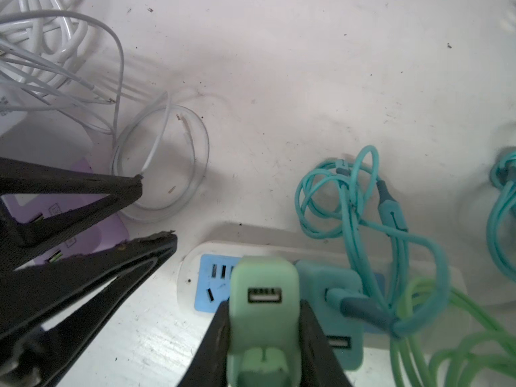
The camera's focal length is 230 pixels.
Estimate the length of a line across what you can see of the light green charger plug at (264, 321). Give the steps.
Physical span ≈ 2.4 cm
Opposite edges: (230, 321), (298, 321)
Span in pixels = 298 − 230 = 68 px
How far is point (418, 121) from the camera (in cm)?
20.3
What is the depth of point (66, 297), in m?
0.077
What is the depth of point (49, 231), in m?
0.128
